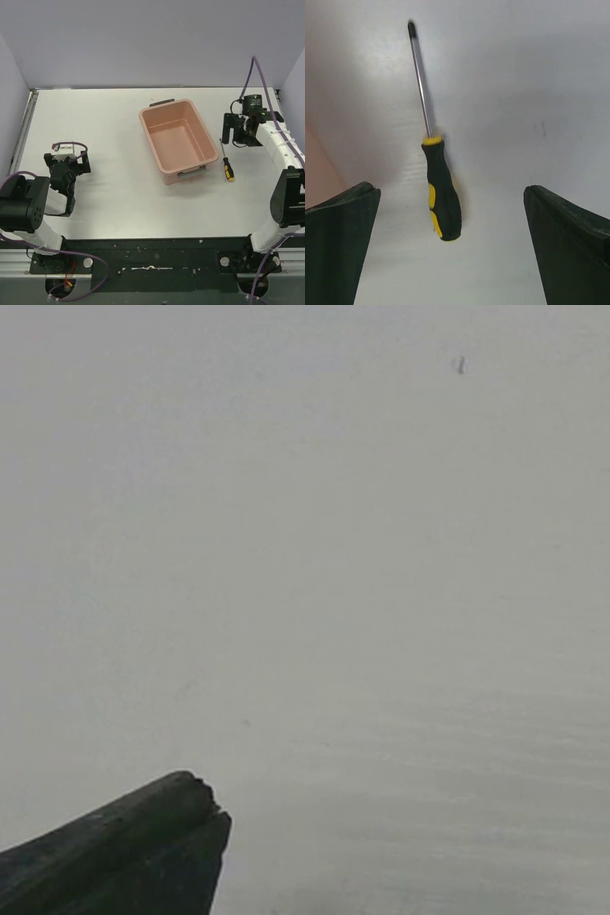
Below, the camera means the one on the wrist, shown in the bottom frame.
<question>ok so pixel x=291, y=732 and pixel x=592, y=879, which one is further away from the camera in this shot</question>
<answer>pixel x=291, y=732</answer>
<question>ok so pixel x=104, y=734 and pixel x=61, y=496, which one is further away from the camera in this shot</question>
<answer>pixel x=61, y=496</answer>
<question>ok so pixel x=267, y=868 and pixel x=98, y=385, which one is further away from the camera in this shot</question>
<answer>pixel x=98, y=385</answer>
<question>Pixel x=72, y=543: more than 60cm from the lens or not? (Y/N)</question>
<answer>N.</answer>
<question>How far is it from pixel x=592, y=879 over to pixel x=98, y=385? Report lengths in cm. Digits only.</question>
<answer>21.3</answer>
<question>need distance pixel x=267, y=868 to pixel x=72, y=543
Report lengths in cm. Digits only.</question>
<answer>11.4</answer>
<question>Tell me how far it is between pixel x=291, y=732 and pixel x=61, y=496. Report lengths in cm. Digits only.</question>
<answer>10.7</answer>
